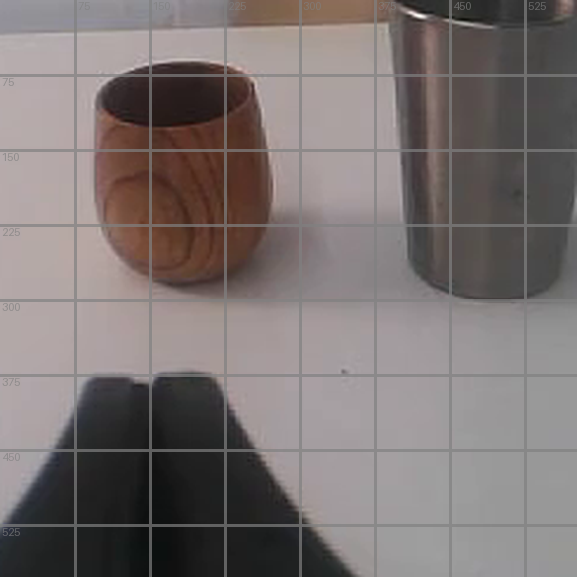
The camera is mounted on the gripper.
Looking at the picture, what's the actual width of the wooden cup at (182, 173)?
70 millimetres
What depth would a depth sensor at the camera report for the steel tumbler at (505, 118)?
407 millimetres
